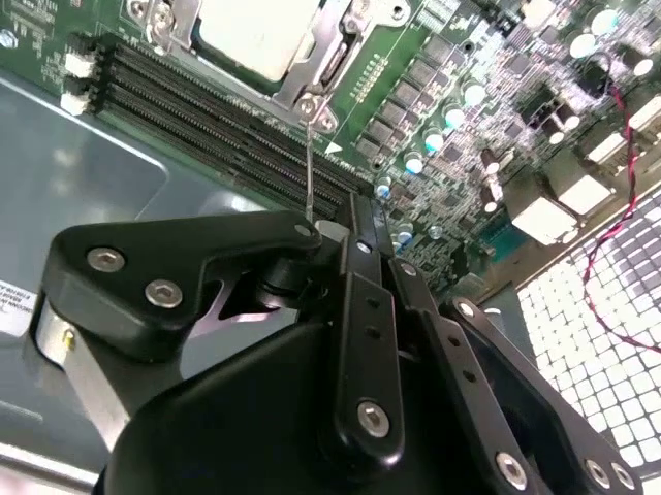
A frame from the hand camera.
Which of the cpu at pixel [253, 31] and the thin metal lever at pixel [309, 154] is at the greater distance from the camera? Answer in a sentence.
Answer:
Between the cpu at pixel [253, 31] and the thin metal lever at pixel [309, 154], the greater distance from the camera belongs to the thin metal lever.
In terms of distance to the camera, which is greater: point [447, 153] or point [289, 21]? Answer in a sentence.
Answer:
Between point [447, 153] and point [289, 21], the greater distance from the camera belongs to point [447, 153].
Which is the more faraway one, point [470, 293] or point [430, 314]? Answer in a sentence.
Answer:
Of point [470, 293] and point [430, 314], the one with the larger depth is point [470, 293].
Depth of point [217, 404] from the viewer in metres? Roughly is fine. Answer in a sentence.
Answer:
From the lens, point [217, 404] is about 0.06 m away.
the depth at point [517, 190] in metres? Roughly is fine. Answer in a sentence.
Answer:
The z-distance from the camera to point [517, 190] is 0.19 m.
